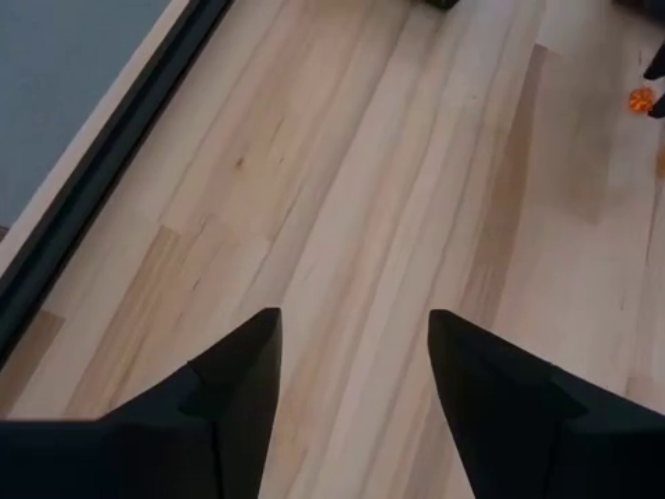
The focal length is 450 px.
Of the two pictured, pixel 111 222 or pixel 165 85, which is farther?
pixel 165 85

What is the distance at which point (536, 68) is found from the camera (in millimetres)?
402

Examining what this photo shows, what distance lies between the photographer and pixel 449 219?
1.108 feet

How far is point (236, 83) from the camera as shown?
1.097 ft

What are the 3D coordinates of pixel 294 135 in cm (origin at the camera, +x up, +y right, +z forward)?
(8.4, -2.8, 33.2)

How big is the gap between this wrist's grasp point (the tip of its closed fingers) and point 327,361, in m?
0.186

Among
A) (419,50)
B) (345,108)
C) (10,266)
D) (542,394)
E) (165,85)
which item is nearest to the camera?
(542,394)

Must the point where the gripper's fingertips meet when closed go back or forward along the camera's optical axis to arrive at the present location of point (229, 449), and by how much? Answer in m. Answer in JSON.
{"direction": "back", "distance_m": 0.046}

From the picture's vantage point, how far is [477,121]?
371mm

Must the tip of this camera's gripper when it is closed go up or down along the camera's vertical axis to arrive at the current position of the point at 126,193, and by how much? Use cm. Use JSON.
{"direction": "up", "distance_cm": 5.7}

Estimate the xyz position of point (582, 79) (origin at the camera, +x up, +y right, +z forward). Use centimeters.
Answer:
(15.4, 22.7, 41.0)

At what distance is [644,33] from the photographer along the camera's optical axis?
1.461 ft

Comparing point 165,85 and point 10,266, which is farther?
point 165,85

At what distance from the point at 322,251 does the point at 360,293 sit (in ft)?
0.127

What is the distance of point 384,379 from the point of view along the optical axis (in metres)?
0.292

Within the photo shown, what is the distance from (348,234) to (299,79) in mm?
130

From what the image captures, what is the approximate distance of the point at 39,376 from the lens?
0.251 metres

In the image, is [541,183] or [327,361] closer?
[327,361]

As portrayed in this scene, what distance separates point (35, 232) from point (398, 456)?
0.259 meters

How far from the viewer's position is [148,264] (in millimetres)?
282

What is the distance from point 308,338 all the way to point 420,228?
11.6 cm

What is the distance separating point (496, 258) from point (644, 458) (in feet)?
0.997

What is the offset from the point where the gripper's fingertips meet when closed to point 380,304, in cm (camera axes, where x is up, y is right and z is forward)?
(-1.7, 2.5, 19.7)

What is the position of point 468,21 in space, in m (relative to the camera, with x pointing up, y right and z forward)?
(0.203, 0.122, 0.403)

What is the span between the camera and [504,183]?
35.8 cm

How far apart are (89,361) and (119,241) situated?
7.5 cm

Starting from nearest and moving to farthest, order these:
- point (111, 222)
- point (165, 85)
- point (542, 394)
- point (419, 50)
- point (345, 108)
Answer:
point (542, 394)
point (111, 222)
point (165, 85)
point (345, 108)
point (419, 50)
